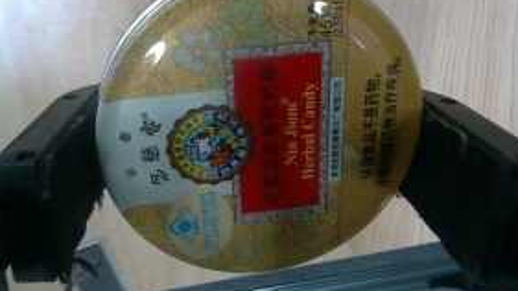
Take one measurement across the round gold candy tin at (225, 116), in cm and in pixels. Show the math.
Real size ≈ 6.7 cm
Endpoints: (98, 116), (419, 116)
Size in pixels = 419 - 98 = 321 px
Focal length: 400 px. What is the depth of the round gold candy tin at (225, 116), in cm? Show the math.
Distance from the camera = focal length * real size / size in pixels = 400 * 6.7 / 321 = 8.3 cm
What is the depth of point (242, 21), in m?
0.073
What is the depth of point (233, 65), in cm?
7.6
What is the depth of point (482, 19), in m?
0.207
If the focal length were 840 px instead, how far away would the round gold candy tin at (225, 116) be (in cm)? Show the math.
Distance from the camera = focal length * real size / size in pixels = 840 * 6.7 / 321 = 17.5 cm
